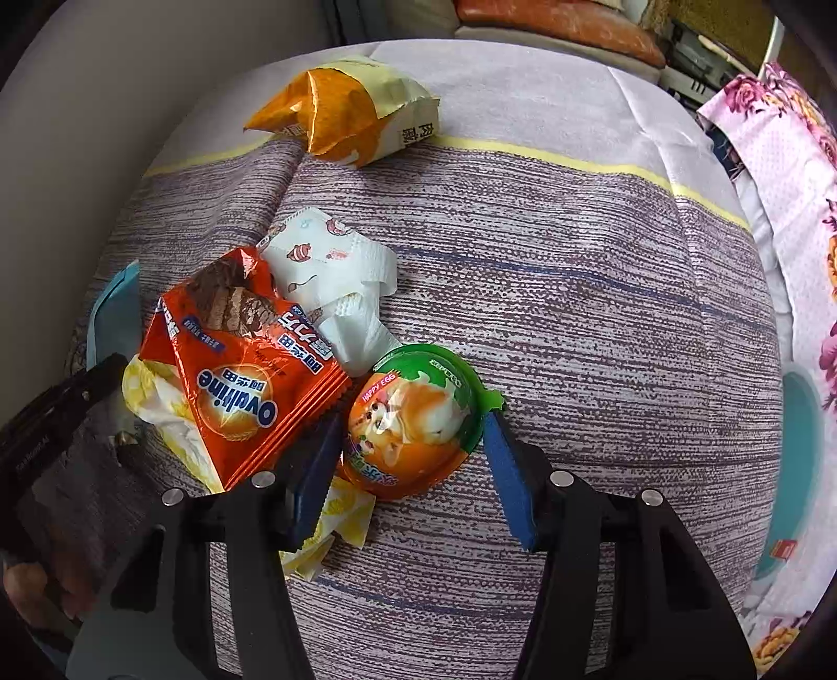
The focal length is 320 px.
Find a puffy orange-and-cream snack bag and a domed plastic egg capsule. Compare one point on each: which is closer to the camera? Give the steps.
Puffy orange-and-cream snack bag: at (345, 110), depth ≈ 12.9 cm
Domed plastic egg capsule: at (413, 418), depth ≈ 10.6 cm
Comparison: 10.6 < 12.9
Closer: domed plastic egg capsule
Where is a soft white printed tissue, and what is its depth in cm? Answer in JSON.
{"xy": [334, 281], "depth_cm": 14.5}
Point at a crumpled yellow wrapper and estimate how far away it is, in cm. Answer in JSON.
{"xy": [172, 414], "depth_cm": 10.9}
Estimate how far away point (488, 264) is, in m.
0.147
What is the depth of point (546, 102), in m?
0.183
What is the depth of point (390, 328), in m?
0.142
